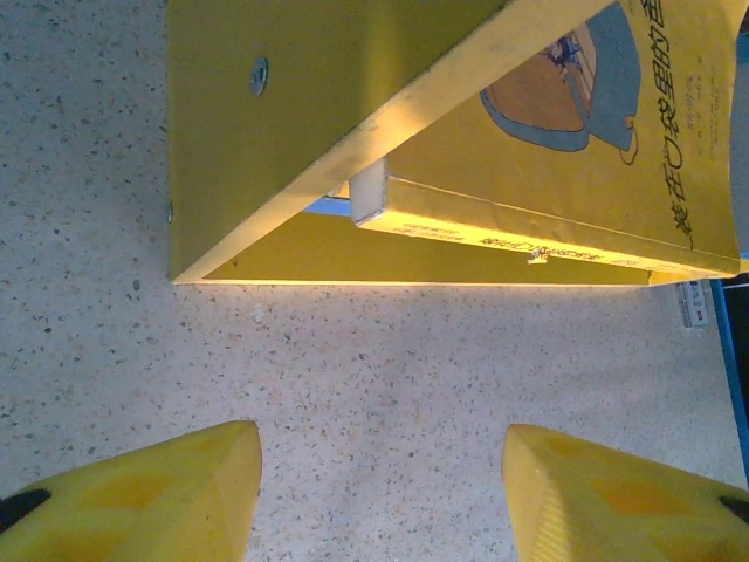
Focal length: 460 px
(1) To aim at the yellow cover at [589, 157], must I shift up or down in what my camera sees?
Solution: up
(2) Tell me the sideways offset of the yellow cover at [589, 157] relative to the end effector. Report lengths in cm. A rough figure will do.
Solution: right: 7
(3) What advance is still needed to bring the fingertips level with the yellow cover at [589, 157] (cm)? A rough figure will do. Just the number.
Solution: 9
